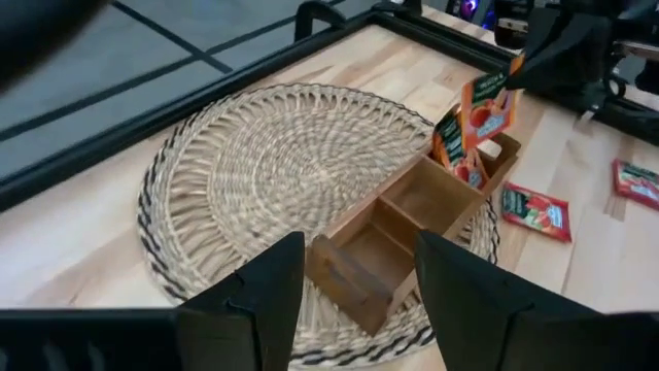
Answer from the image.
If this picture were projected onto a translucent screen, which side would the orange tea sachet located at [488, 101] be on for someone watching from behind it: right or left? Left
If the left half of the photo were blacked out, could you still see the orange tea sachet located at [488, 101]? Yes
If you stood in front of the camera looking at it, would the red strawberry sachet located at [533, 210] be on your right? No
